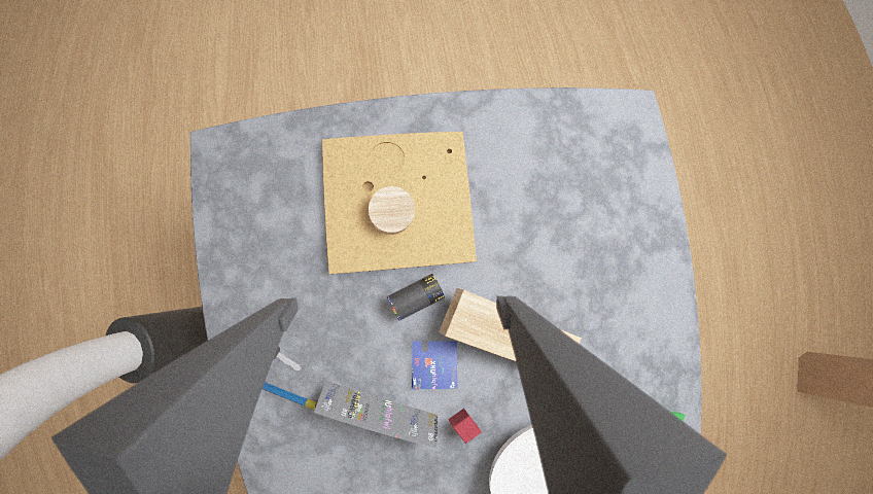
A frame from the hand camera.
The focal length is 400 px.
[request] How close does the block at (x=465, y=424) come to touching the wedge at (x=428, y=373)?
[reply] 0.031 m.
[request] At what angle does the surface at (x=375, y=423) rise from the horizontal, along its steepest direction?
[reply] 64°.
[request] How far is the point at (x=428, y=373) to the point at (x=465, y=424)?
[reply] 0.079 m.
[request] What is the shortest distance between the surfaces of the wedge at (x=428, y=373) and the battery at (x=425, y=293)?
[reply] 0.034 m.
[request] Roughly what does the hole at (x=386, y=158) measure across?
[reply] 0.045 m.
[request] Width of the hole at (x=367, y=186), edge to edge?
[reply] 0.014 m.
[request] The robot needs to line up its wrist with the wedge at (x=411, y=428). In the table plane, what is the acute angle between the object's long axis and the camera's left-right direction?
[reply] 18°.
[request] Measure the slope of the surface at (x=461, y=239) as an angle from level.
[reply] 0°.
